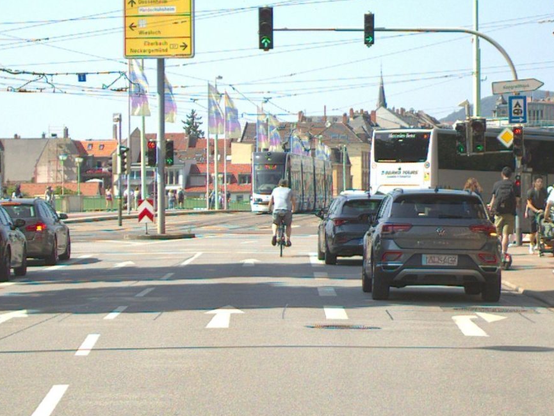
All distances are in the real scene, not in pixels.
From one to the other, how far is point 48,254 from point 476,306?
16296 millimetres

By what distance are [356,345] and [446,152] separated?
44888 millimetres

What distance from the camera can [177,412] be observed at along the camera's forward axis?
1466cm

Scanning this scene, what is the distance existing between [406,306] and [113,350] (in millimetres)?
8000

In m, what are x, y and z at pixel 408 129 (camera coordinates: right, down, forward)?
(3.95, -2.35, 65.93)

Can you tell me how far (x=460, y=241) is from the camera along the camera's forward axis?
29.4 metres

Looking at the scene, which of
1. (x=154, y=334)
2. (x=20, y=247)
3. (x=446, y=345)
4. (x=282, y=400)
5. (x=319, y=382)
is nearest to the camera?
(x=282, y=400)

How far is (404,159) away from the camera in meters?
66.2

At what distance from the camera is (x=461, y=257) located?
29.4m

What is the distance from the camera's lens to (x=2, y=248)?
39.2 m

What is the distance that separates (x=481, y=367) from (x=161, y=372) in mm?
2671

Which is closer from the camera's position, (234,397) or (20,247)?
(234,397)

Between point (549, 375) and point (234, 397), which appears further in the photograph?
point (549, 375)

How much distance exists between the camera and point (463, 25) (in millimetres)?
58562

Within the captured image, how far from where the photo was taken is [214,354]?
63.7 ft

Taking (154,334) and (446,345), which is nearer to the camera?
(446,345)

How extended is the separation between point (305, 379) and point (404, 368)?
140 cm

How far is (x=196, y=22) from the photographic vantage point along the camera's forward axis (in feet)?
235

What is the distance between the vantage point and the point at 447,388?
16563 millimetres

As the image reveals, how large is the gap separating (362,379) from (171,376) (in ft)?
5.07

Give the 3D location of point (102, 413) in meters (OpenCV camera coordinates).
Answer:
(-1.16, 1.36, 14.64)

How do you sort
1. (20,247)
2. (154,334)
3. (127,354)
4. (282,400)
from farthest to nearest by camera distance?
(20,247) → (154,334) → (127,354) → (282,400)

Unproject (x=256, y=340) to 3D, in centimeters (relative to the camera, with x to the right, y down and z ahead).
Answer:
(-20, 127, 2107)
